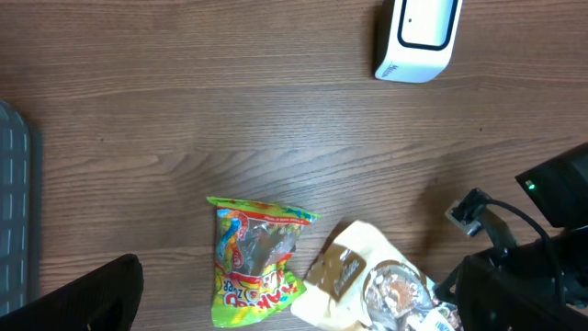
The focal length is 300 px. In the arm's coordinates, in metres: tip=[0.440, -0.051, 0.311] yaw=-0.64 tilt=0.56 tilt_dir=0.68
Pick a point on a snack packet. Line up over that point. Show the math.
Snack packet: pixel (260, 226)
Spot straight below the gripper: (261, 211)
Offset right in the image ≈ 0.000 m
Offset up in the image ≈ -0.019 m
Image right, in the arm's axes = (cos(yaw), sin(yaw)) = (cos(-0.64), sin(-0.64)) = (0.802, -0.597)
Image up, in the arm's axes = (-sin(yaw), cos(yaw)) = (0.597, 0.802)
Move = offset right × image right + offset up × image up = 0.000 × (0.802, -0.597) + (-0.019) × (0.597, 0.802) = (-0.011, -0.015) m
New position = tip + move = (0.440, -0.051) + (-0.011, -0.015) = (0.429, -0.066) m
Length of the move = √((-0.011)² + (-0.015)²) = 0.019 m
Lined up before moving (within 0.02 m)? 0.019 < 0.02, so yes
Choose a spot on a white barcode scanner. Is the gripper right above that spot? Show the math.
White barcode scanner: pixel (417, 24)
Spot straight below the gripper: (261, 211)
Offset right in the image ≈ 0.193 m
Offset up in the image ≈ 0.237 m
Image right, in the arm's axes = (cos(yaw), sin(yaw)) = (cos(-0.64), sin(-0.64)) = (0.802, -0.597)
Image up, in the arm's axes = (-sin(yaw), cos(yaw)) = (0.597, 0.802)
Move = offset right × image right + offset up × image up = 0.193 × (0.802, -0.597) + 0.237 × (0.597, 0.802) = (0.296, 0.075) m
New position = tip + move = (0.440, -0.051) + (0.296, 0.075) = (0.736, 0.024) m
Length of the move = √(0.296² + 0.075²) = 0.305 m
Lined up (within 0.02 m)? 0.305 ≥ 0.02, so no
